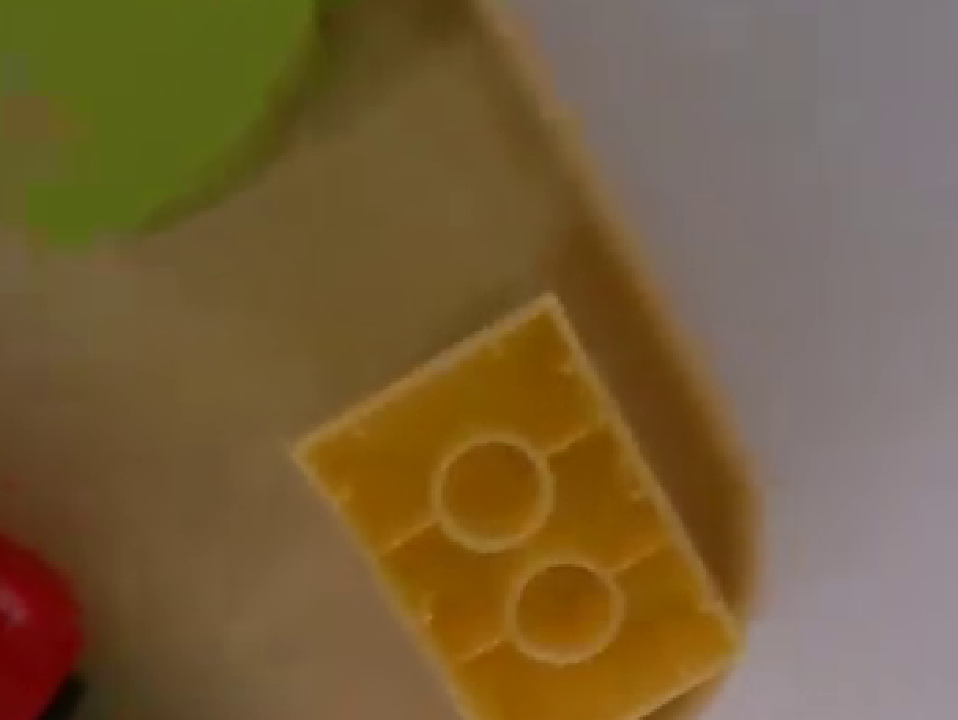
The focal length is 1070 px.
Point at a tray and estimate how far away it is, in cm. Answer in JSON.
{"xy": [548, 135], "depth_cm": 12.7}
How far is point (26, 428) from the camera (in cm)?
13.0
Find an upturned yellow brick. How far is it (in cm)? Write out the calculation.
Pixel: (524, 554)
Opposite edges: (404, 615), (651, 474)
Size in the image = √((651 − 404)² + (615 − 474)²) = 284 px
Physical size ≈ 3.2 cm
Depth = focal length × physical size / size in the image = 1070 × 3.2 / 284 = 12.1 cm
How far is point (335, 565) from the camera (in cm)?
14.0
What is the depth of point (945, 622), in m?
0.158
